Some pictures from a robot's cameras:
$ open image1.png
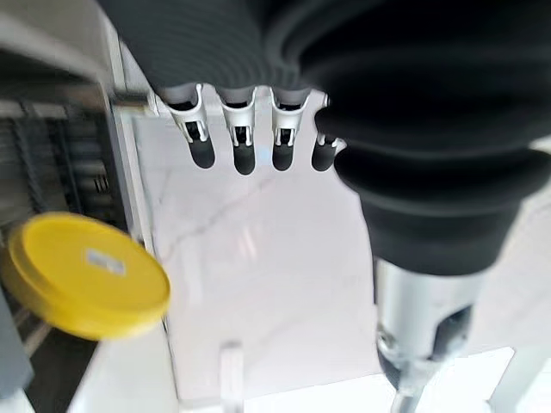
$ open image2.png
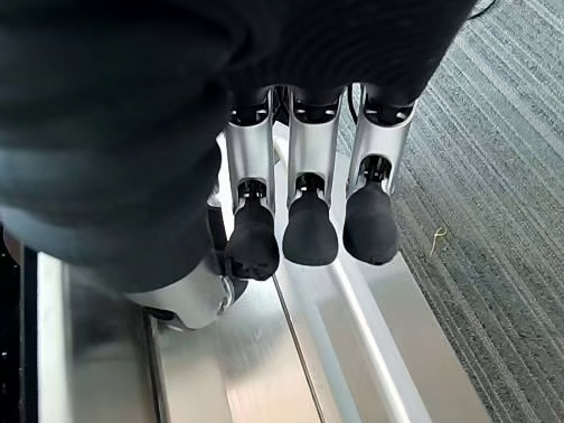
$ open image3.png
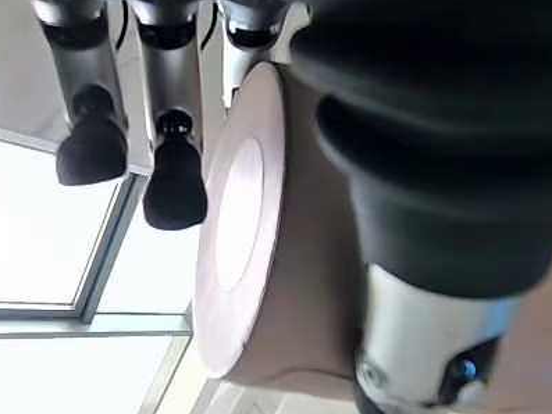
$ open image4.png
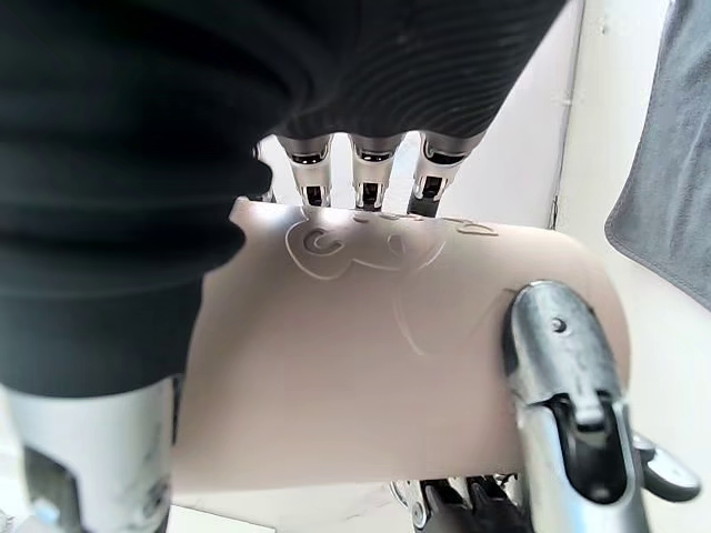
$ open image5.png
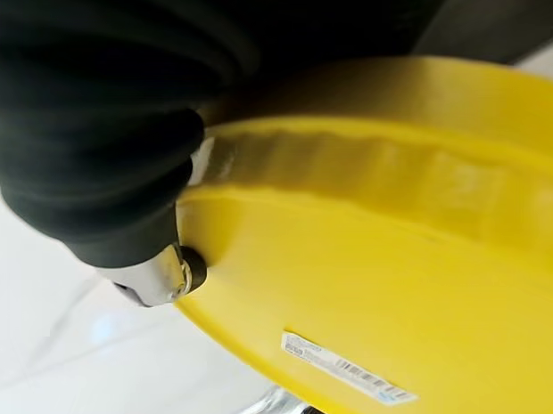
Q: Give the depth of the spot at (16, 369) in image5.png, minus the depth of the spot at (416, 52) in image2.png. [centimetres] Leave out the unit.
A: 22.8
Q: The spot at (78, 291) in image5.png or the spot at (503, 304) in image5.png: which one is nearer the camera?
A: spot at (503, 304) in image5.png
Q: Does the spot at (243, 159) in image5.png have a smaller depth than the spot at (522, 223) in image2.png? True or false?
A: True.
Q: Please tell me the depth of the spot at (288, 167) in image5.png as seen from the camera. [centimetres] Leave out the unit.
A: 6.1
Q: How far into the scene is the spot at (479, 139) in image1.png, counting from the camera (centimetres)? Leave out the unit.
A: 4.6
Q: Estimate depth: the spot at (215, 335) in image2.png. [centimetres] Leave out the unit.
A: 22.2
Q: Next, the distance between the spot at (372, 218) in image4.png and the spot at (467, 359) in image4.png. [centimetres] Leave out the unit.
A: 4.3
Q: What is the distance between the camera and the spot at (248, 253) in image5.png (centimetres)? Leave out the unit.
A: 11.1
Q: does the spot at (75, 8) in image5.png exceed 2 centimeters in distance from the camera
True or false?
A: True.
